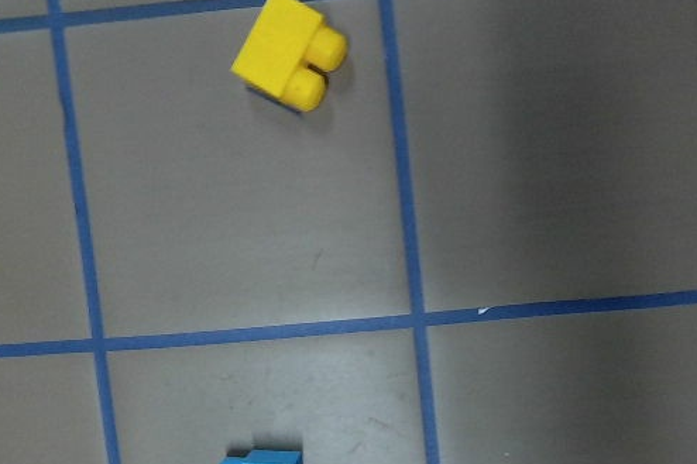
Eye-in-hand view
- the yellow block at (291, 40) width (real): 2 in
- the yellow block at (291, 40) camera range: 17 in
